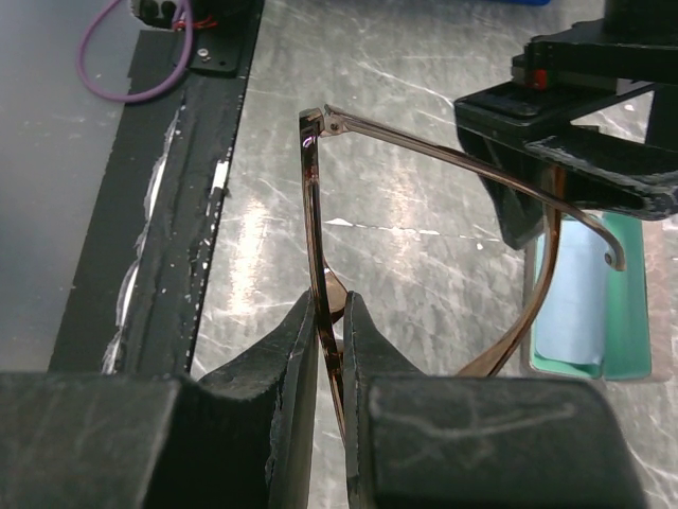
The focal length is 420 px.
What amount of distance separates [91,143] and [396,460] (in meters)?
0.481

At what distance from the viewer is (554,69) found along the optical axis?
0.532 feet

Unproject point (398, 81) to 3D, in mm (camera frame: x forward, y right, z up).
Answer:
(465, 58, 191)

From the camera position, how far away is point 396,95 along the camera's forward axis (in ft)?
1.505

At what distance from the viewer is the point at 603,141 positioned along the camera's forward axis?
0.436 feet

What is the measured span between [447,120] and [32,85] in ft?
1.450

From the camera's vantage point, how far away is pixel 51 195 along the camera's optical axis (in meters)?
0.397

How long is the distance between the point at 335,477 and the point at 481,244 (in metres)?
0.250

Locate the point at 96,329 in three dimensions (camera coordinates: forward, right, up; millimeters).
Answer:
(361, -218, -67)

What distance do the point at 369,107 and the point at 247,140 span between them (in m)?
0.135

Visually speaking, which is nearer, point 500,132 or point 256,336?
point 500,132

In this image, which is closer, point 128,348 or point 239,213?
point 128,348

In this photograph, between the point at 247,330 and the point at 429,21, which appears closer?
the point at 247,330

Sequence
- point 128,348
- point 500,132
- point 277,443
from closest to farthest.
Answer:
point 277,443, point 500,132, point 128,348

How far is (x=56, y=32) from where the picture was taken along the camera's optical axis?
456 millimetres

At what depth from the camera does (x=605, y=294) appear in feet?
1.234

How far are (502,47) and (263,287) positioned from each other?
39.3 cm

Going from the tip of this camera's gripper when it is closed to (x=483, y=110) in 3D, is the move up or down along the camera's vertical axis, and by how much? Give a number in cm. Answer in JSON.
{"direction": "up", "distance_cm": 7.5}

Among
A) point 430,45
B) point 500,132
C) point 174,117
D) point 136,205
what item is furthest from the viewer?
point 430,45

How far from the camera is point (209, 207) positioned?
0.406 m

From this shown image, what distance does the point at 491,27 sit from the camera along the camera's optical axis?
0.497 m

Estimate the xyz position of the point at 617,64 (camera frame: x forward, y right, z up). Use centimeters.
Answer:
(13.7, 9.0, 6.3)

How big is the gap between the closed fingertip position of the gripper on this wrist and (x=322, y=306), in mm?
9

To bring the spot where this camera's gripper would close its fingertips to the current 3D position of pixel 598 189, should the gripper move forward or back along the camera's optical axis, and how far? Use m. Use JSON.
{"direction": "back", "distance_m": 0.020}

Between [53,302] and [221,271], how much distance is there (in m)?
0.148

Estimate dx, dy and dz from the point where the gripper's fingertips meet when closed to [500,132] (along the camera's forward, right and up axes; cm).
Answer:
(0.7, 6.3, 6.4)

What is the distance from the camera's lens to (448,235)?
0.412 m
